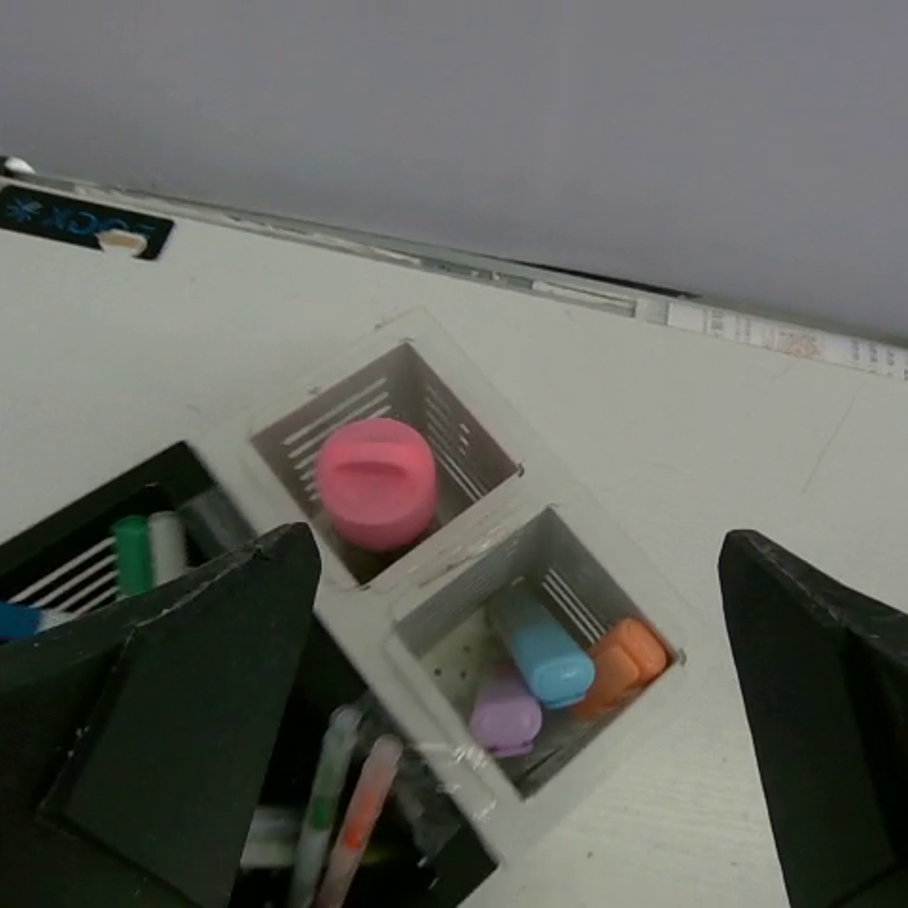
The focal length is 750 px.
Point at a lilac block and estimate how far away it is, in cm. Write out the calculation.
Location: (506, 715)
Edges: (489, 751), (523, 684)
Size in the image = √((523 - 489)² + (751 - 684)²) = 75 px
Physical size ≈ 2.5 cm
Depth = focal length · physical size / size in the image = 750 · 2.5 / 75 = 25.0 cm
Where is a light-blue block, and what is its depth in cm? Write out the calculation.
Location: (551, 655)
Edges: (515, 666), (563, 627)
Size in the image = √((563 - 515)² + (666 - 627)²) = 62 px
Physical size ≈ 2.3 cm
Depth = focal length · physical size / size in the image = 750 · 2.3 / 62 = 27.8 cm
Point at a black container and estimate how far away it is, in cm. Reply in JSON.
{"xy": [65, 560], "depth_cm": 26.2}
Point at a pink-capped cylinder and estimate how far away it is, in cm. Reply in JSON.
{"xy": [379, 483], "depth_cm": 25.4}
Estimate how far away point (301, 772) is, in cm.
25.8
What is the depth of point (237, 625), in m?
0.114
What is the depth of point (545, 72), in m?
0.383
